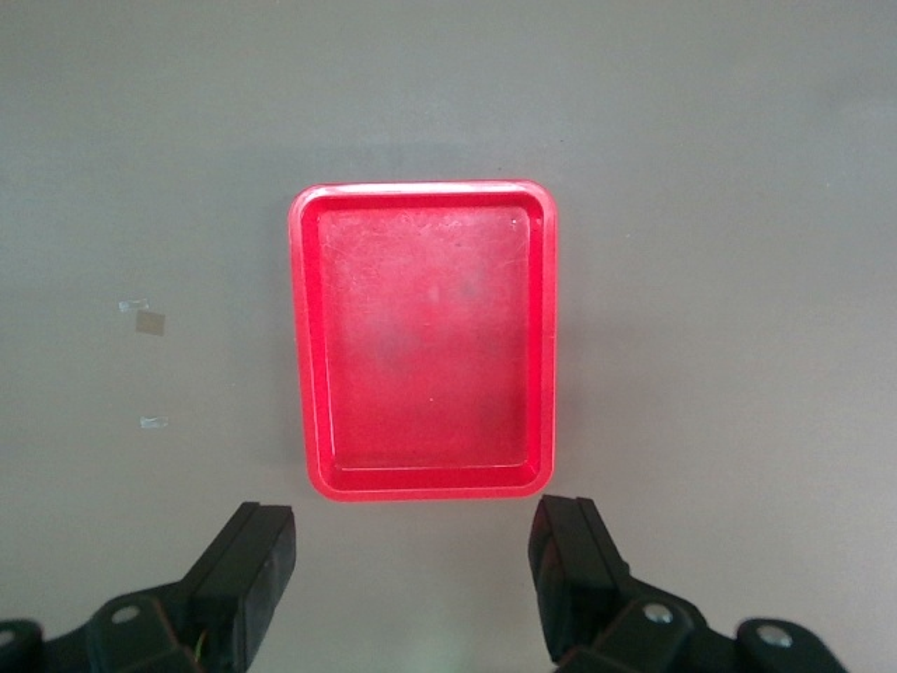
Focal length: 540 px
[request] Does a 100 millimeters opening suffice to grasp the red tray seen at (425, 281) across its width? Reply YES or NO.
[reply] NO.
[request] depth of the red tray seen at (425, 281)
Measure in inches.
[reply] 22.3
